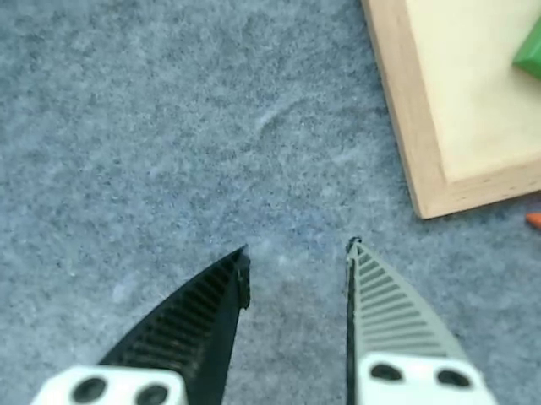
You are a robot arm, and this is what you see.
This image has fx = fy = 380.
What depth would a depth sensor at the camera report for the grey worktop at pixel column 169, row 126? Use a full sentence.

The grey worktop at pixel column 169, row 126 appears at a camera distance of 0.128 m.

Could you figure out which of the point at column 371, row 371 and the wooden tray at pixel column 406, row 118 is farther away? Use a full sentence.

In this photo, of the point at column 371, row 371 and the wooden tray at pixel column 406, row 118, the more distant one is the wooden tray at pixel column 406, row 118.

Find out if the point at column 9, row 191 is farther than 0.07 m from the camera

Yes

